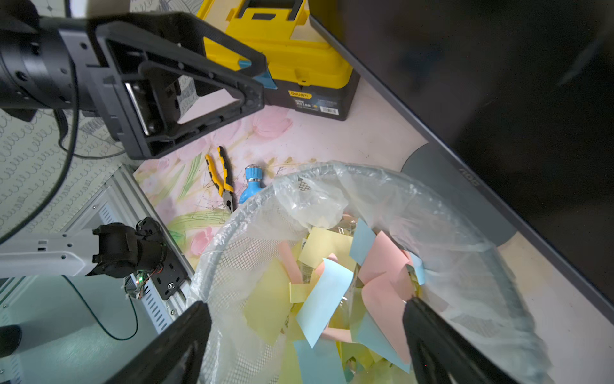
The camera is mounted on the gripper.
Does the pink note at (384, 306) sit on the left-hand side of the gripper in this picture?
No

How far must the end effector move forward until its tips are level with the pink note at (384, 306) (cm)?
10.0 cm

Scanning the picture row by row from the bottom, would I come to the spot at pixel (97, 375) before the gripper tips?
Yes

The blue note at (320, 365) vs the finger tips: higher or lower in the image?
Lower

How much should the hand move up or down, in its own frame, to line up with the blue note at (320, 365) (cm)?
15.1 cm down

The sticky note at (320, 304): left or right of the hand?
Right

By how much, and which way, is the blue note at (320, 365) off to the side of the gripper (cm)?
1.5 cm right

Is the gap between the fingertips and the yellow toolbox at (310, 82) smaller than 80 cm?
Yes

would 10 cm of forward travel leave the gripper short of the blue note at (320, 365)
No

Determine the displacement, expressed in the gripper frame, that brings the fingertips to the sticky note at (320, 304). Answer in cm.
1.7 cm right, 12.0 cm down, 9.2 cm forward

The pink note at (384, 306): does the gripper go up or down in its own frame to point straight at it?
Down

